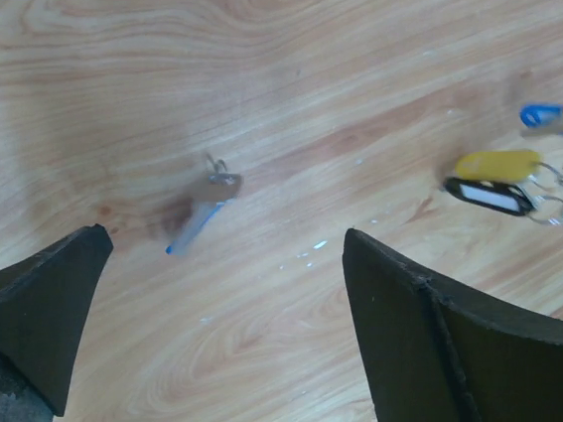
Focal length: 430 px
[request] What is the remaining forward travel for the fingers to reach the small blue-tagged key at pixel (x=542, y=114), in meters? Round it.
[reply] 0.14 m
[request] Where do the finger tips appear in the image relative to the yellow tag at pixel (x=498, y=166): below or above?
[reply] below
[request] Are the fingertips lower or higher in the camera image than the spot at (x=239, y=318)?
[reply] higher
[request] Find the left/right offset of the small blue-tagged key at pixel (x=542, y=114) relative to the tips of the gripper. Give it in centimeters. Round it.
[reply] right 22 cm
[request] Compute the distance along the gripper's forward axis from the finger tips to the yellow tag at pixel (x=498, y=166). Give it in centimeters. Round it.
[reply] 9 cm
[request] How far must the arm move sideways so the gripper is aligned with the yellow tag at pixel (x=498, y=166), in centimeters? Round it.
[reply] right 17 cm
